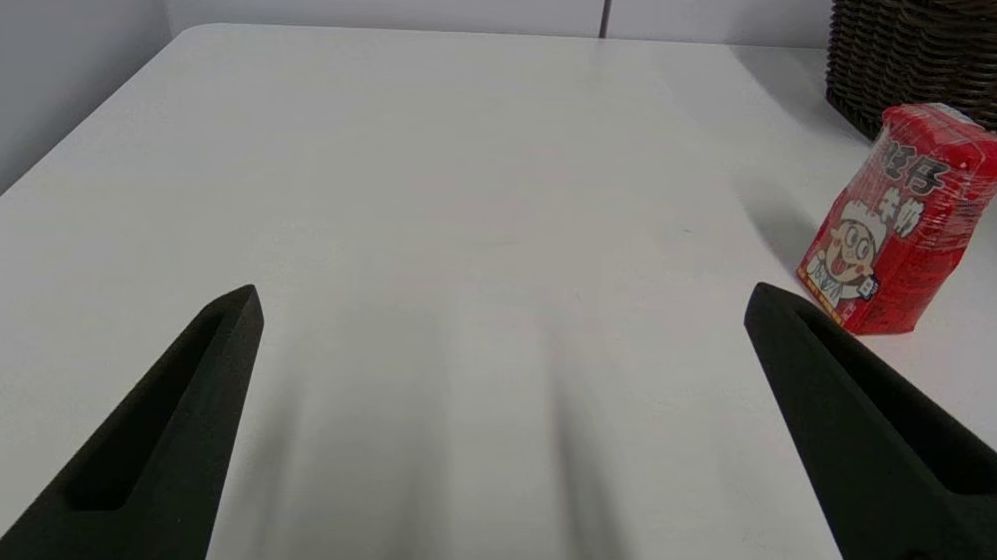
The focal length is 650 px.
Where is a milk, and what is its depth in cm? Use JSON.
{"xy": [905, 222], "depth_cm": 25.3}
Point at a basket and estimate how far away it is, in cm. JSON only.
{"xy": [964, 46], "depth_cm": 35.6}
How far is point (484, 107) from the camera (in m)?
0.464
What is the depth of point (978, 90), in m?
0.368
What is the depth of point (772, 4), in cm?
57.0
